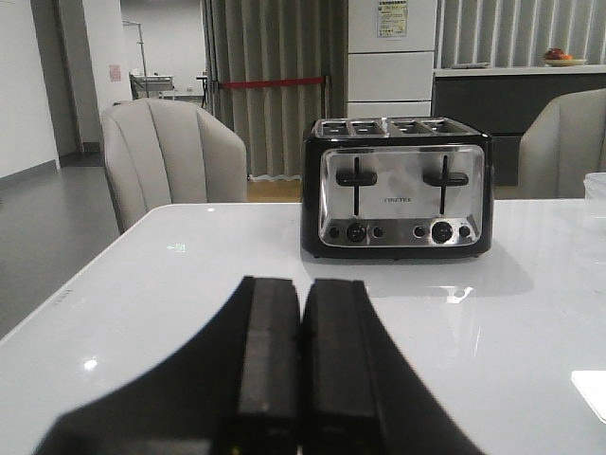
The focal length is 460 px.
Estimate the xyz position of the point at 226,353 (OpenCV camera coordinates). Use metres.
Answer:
(-0.014, 0.026, 0.083)

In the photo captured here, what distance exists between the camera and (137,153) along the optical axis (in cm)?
139.5

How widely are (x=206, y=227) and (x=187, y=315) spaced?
0.967 feet

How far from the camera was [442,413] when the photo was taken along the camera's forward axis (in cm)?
7.2

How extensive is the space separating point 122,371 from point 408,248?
0.379 meters

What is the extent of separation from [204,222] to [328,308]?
76.5 centimetres

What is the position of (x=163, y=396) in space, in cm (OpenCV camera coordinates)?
(-2.1, 2.8, 6.8)

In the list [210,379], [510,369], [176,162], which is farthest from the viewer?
[176,162]

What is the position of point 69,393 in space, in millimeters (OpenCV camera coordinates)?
(-204, 163, 409)

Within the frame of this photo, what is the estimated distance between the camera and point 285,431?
0.071m

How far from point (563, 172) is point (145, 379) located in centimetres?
181.6

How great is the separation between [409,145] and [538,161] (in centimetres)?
119.2

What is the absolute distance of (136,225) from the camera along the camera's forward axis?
840 mm

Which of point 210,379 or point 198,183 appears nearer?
point 210,379

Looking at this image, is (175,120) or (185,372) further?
(175,120)

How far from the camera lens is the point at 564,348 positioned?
0.453m

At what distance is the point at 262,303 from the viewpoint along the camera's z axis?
103mm

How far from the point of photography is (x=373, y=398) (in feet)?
0.244

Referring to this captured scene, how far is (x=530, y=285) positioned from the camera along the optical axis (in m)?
0.578

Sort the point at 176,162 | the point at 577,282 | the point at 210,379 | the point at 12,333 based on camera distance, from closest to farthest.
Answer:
1. the point at 210,379
2. the point at 12,333
3. the point at 577,282
4. the point at 176,162

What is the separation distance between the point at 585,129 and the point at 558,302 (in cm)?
129.4

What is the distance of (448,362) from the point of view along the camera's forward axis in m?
0.434

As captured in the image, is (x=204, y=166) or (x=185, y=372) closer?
(x=185, y=372)
